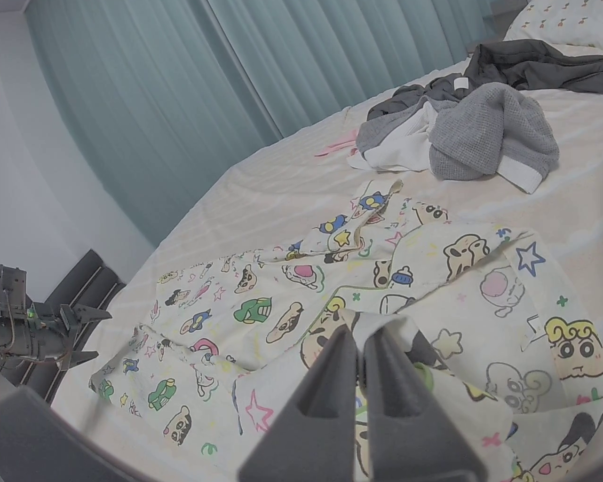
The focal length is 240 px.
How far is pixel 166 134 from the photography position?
1.568 meters

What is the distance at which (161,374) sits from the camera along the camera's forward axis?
0.953 feet

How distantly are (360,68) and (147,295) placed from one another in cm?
142.6

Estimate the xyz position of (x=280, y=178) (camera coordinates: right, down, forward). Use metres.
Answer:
(-0.064, -0.173, 0.682)

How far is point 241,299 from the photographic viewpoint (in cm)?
32.6

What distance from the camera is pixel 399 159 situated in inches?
13.50

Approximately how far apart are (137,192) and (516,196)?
2.403m

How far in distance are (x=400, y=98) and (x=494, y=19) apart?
144.5 centimetres

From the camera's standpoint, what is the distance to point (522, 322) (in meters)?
0.119

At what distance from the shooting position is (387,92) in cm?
93.8

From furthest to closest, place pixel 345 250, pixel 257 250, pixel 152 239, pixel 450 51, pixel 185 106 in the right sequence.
pixel 152 239
pixel 185 106
pixel 450 51
pixel 257 250
pixel 345 250

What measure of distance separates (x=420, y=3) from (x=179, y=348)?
5.673 feet

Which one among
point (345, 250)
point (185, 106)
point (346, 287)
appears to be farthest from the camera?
point (185, 106)

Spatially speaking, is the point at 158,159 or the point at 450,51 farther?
the point at 158,159

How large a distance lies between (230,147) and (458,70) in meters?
1.413

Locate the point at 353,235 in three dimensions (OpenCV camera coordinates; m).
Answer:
(0.058, -0.005, 0.270)

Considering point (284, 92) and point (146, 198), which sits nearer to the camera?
point (284, 92)

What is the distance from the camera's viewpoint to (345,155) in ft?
1.798

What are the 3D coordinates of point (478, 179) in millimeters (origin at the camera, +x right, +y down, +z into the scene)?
(214, -69, 240)

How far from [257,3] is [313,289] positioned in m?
1.553

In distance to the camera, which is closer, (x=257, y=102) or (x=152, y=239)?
(x=257, y=102)

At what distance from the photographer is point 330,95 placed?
1258mm

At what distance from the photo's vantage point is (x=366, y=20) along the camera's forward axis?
3.158ft
